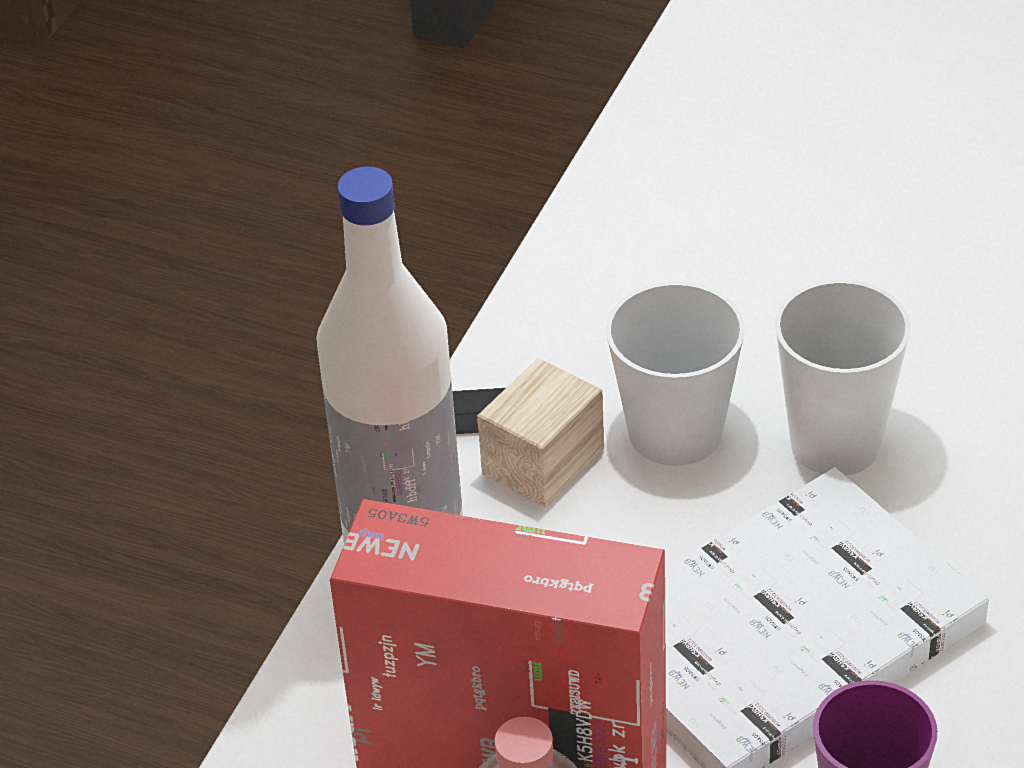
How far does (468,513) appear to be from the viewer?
169.3cm

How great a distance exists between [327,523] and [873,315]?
3.995 ft

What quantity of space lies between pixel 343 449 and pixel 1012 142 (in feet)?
2.035

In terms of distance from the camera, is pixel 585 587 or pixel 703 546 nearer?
pixel 585 587

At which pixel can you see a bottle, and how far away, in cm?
[385, 368], 151.4 cm

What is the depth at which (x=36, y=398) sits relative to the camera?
2960mm

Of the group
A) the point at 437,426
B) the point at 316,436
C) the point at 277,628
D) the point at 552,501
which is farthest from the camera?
the point at 316,436

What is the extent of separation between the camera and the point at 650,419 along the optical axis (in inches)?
66.18

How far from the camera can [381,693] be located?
1455 millimetres

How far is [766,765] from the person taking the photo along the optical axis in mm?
1541

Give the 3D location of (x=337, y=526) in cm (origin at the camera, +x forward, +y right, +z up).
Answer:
(280.2, -18.4, -15.0)

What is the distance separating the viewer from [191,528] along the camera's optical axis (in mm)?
2810

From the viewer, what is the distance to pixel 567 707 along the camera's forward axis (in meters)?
1.420

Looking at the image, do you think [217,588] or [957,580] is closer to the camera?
[957,580]

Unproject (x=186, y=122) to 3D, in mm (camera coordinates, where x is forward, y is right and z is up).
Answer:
(3293, -403, 324)

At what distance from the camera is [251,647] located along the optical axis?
2690mm

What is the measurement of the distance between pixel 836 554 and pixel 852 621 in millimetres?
54

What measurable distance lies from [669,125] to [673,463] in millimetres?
345
